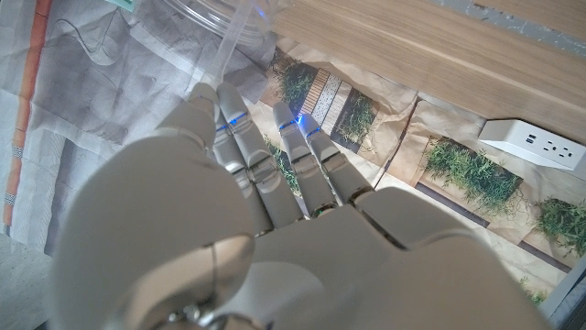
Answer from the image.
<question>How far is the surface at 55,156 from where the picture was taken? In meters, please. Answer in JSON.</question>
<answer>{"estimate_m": 0.606}</answer>
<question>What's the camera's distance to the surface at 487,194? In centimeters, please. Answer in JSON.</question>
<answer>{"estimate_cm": 47.9}</answer>
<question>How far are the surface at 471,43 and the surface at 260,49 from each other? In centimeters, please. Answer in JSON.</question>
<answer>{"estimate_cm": 40.4}</answer>
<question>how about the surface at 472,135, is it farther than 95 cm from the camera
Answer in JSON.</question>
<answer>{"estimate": false}</answer>
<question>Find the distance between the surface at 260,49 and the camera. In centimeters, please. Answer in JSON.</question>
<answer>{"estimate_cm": 50.0}</answer>
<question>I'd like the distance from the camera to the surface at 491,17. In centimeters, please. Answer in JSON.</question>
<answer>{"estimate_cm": 21.1}</answer>
